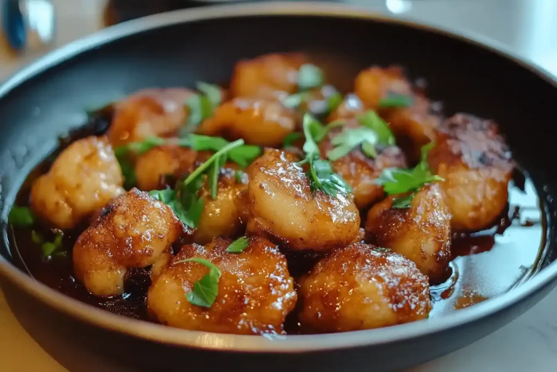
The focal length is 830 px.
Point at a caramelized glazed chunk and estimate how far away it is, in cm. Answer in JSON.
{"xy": [237, 289], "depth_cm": 28.2}
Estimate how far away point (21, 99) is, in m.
0.372
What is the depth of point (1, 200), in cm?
34.8
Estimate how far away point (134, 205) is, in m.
0.308
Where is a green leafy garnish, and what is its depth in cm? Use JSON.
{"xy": [319, 164], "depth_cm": 31.9}
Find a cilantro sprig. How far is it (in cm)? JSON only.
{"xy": [192, 187], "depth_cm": 32.8}
